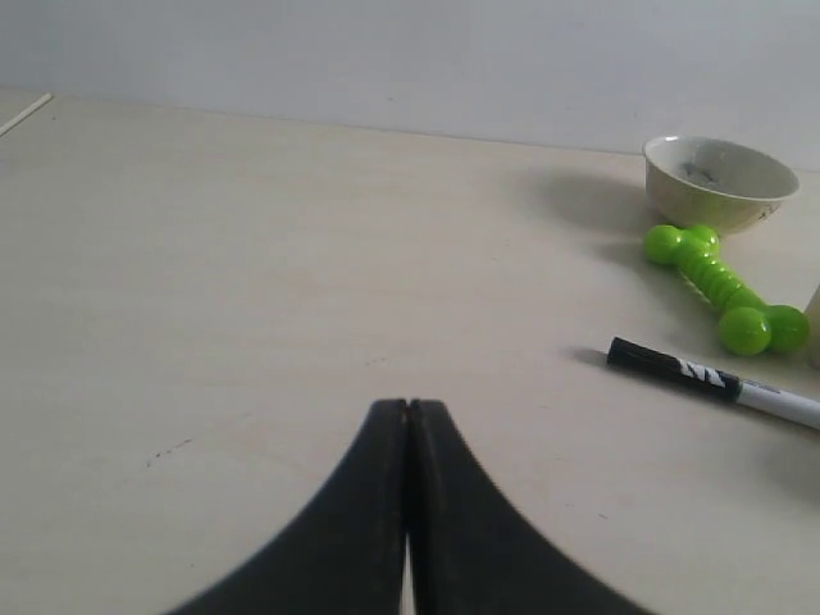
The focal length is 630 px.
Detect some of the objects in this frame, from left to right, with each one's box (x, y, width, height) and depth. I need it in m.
- beige object: [0, 96, 820, 519], 0.401 m
- black and white marker: [607, 337, 213, 92], 0.374 m
- green bone toy: [643, 224, 167, 132], 0.403 m
- white bowl: [643, 136, 157, 98], 0.582 m

